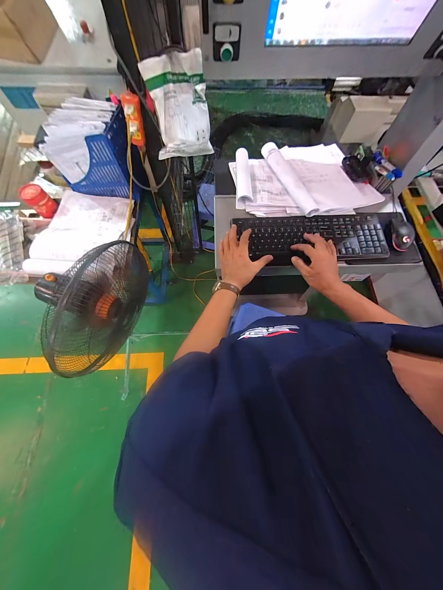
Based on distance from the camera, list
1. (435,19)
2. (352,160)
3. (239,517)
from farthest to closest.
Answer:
(352,160)
(435,19)
(239,517)

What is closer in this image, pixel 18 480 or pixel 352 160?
pixel 352 160

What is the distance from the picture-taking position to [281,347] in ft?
0.59

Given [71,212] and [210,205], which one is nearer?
[71,212]

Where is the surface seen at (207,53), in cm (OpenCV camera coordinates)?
(-3.1, -55.6, 47.3)

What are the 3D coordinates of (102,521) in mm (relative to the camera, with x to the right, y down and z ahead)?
(-711, 1353, 1223)

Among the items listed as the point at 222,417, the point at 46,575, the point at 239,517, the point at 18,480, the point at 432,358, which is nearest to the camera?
the point at 239,517

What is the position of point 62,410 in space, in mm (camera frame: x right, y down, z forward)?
(-1030, 746, 1327)

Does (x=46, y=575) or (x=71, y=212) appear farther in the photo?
(x=46, y=575)

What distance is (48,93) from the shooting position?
130.3 centimetres

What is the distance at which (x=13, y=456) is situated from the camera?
1.34m

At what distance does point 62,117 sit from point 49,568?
2.23 m

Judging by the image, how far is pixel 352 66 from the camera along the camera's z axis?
51.2 centimetres

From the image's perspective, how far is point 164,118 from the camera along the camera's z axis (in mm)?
709

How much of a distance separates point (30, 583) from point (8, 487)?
493 millimetres

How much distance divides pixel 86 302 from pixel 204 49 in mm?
691

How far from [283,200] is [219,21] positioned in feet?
1.30

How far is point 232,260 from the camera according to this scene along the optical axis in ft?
1.71

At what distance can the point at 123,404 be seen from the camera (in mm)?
1419

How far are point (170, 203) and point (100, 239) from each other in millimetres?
754

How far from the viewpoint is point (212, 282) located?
175.3 centimetres

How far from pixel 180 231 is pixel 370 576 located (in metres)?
1.73

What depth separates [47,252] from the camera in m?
0.81
